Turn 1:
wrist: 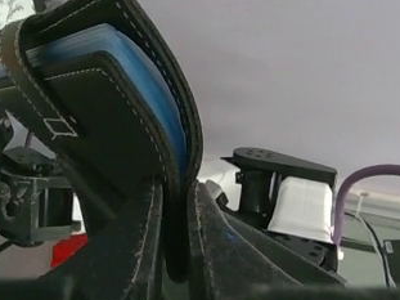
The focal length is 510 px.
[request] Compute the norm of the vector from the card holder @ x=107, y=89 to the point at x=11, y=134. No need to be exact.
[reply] Around 54 centimetres, point to point.
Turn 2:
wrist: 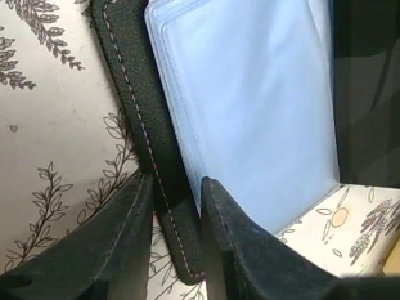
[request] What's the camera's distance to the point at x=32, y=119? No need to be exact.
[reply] It's 12 centimetres away.
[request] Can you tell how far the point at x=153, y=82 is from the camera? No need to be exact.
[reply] I'd estimate 14 centimetres.
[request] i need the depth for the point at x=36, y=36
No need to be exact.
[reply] 12 centimetres.
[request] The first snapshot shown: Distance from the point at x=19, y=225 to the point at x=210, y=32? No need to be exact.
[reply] Around 34 centimetres, point to point.
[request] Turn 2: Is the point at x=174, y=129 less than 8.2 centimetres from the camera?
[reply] no
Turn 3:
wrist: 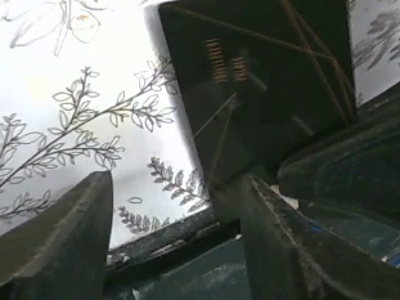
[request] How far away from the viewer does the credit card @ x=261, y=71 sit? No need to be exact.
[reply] I'd estimate 16 centimetres.
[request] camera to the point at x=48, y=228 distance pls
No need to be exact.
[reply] About 10 centimetres.
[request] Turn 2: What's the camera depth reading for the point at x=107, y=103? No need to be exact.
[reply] The camera is 13 centimetres from the point at x=107, y=103.
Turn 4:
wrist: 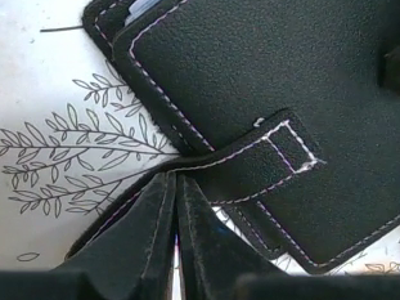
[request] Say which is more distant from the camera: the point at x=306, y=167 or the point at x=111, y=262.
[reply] Probably the point at x=306, y=167.
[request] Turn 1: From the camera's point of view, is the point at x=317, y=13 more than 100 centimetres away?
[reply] no
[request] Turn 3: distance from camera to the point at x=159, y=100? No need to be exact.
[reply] 17 centimetres, roughly.
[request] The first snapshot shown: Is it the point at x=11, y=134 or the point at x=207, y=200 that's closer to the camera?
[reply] Going with the point at x=207, y=200.
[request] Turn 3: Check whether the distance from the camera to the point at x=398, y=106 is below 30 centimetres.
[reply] yes
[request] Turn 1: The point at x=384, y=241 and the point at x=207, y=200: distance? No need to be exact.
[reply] Around 73 centimetres, point to point.
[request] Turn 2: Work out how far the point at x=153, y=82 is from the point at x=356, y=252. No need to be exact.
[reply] That's roughly 14 centimetres.
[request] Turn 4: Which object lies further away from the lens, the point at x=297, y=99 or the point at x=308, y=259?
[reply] The point at x=308, y=259 is farther.
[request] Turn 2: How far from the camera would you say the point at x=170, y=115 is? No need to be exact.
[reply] Depth: 14 centimetres.
